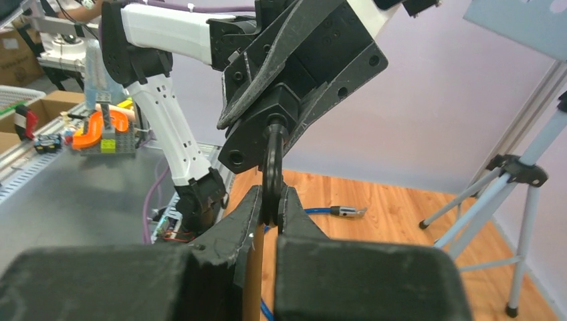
**The spot at pixel (120, 117) — depth, in metres? Round it.**
0.79 metres

**The spot at pixel (162, 181) — depth, in metres? Round it.**
0.73 metres

**The spot at pixel (481, 250) — depth, in metres? Round it.**
0.69 metres

**The spot at pixel (245, 87) — depth, in metres? Round it.**
0.20 metres

**The spot at pixel (327, 144) — depth, in metres? Round it.**
0.84 metres

